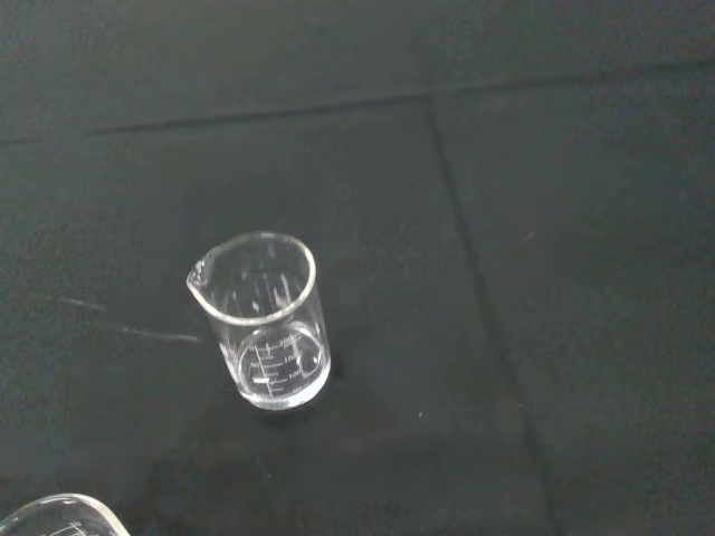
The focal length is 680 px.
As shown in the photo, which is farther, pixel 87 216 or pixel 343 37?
pixel 343 37

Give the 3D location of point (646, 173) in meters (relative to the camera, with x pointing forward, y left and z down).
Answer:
(0.552, -0.229, -0.077)

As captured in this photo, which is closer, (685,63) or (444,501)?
(444,501)

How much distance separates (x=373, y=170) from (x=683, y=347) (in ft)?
0.904

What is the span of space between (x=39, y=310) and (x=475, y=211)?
0.336 metres

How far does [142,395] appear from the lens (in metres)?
0.446

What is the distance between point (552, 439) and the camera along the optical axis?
40.4 centimetres

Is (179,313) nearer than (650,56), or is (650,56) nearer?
(179,313)

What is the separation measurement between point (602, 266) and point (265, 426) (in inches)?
10.28

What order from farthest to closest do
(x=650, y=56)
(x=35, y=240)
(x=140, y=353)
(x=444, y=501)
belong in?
(x=650, y=56) → (x=35, y=240) → (x=140, y=353) → (x=444, y=501)

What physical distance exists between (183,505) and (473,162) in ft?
1.151

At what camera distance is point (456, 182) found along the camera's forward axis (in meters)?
0.563

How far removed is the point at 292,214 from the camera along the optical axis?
551 millimetres

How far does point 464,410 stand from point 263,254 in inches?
6.18

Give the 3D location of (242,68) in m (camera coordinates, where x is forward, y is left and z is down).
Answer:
(0.706, 0.121, -0.207)

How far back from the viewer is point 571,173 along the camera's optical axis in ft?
1.832

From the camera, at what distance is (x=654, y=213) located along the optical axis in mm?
521

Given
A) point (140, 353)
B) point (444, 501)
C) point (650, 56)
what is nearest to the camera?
point (444, 501)

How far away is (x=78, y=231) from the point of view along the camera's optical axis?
0.559 meters

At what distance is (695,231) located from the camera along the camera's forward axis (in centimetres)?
50.6

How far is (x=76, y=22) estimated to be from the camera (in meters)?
0.799

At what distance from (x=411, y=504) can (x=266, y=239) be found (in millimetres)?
175

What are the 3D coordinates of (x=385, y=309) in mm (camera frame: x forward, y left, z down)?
(478, -18, 29)
